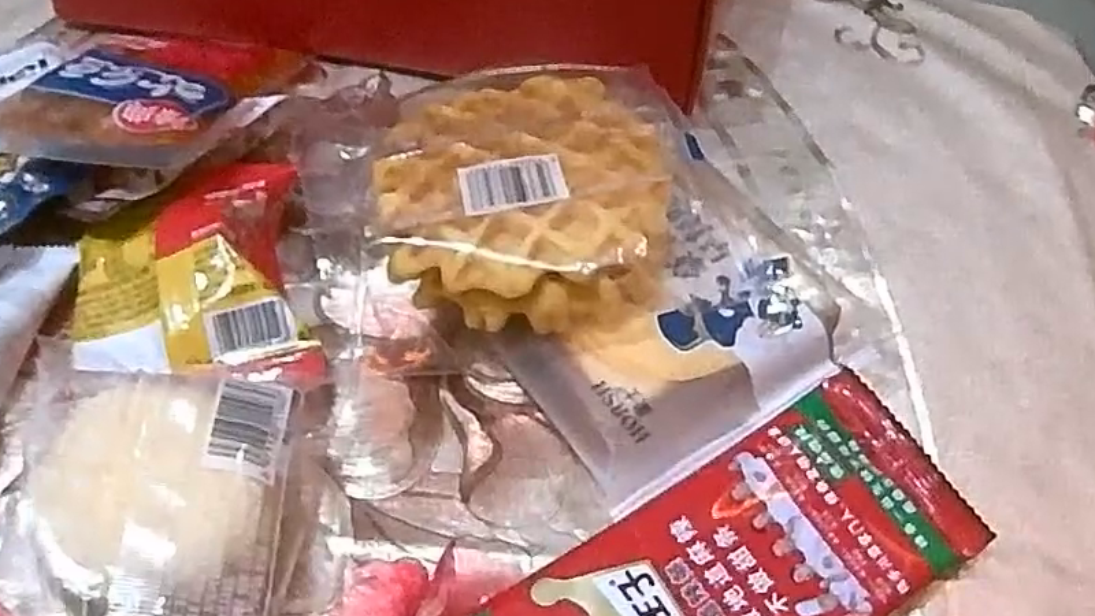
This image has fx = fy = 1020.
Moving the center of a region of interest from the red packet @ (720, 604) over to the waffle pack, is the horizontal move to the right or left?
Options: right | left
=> left
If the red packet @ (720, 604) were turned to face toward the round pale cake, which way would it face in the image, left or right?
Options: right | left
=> left
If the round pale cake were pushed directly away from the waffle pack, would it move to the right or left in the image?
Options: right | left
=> left
